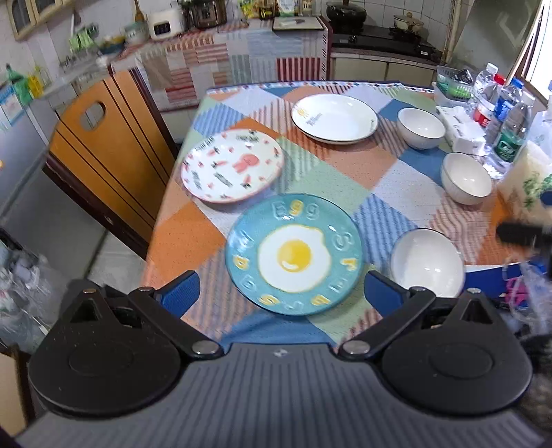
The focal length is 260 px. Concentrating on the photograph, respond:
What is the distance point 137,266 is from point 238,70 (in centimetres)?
122.1

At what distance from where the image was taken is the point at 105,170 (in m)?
0.509

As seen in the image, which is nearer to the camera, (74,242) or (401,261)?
(401,261)

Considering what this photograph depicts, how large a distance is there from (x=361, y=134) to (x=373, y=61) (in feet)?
3.323

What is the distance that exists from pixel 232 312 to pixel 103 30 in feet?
7.013

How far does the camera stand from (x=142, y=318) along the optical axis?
0.249 feet

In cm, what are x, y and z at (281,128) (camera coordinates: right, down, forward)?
(0.4, -19.5, 57.6)

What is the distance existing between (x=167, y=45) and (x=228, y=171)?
3.923 ft

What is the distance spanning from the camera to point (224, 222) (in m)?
0.436

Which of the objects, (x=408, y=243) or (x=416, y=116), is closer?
(x=408, y=243)

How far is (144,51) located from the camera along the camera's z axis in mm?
1134

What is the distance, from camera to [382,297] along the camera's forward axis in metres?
0.116

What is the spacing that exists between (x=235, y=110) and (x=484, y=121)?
0.651 meters

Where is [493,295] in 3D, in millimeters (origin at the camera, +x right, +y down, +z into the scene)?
(352, 137, 297)

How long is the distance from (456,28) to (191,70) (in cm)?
146.6

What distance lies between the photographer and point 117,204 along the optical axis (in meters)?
0.542

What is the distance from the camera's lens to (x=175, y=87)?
1.339 meters

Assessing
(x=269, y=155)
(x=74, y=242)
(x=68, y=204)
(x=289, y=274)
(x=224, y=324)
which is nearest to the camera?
(x=224, y=324)

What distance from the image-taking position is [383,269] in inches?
14.28

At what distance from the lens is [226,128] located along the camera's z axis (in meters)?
0.594

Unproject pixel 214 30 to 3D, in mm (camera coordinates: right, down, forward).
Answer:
(-375, -1037, 1167)

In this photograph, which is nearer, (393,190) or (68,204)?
(393,190)

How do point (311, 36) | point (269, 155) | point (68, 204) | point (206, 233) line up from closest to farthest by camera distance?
1. point (206, 233)
2. point (269, 155)
3. point (311, 36)
4. point (68, 204)
